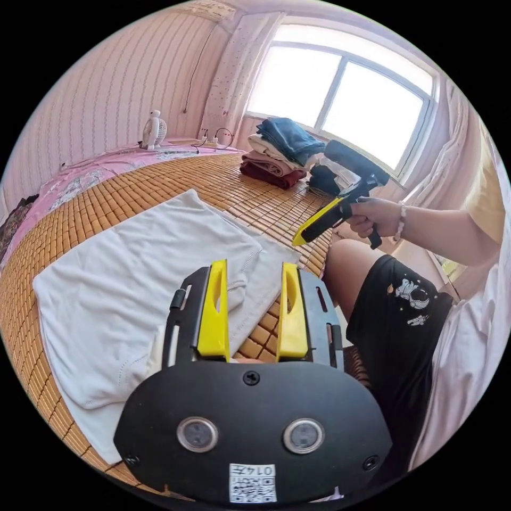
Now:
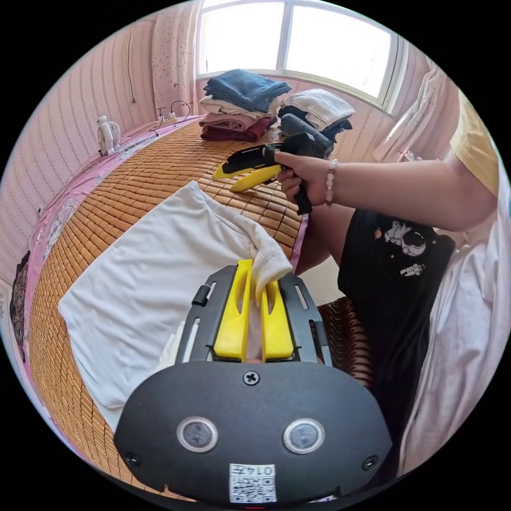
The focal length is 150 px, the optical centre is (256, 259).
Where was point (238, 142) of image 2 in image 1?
[272, 186]
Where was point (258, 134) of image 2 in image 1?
[291, 183]
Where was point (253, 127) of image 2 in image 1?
[288, 176]
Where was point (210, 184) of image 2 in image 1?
[243, 213]
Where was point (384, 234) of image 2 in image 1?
[395, 290]
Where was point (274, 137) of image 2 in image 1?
[302, 190]
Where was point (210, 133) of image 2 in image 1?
[249, 169]
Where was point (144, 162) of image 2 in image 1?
[182, 170]
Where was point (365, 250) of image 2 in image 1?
[378, 302]
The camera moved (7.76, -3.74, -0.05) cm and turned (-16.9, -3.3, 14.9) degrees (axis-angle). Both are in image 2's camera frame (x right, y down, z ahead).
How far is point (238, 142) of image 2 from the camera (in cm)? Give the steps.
In image 1: (272, 186)
Lens distortion: too large to triangulate
Depth: about 59.4 cm
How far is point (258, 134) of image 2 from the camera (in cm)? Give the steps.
In image 1: (291, 183)
Lens distortion: too large to triangulate
Depth: about 57.3 cm
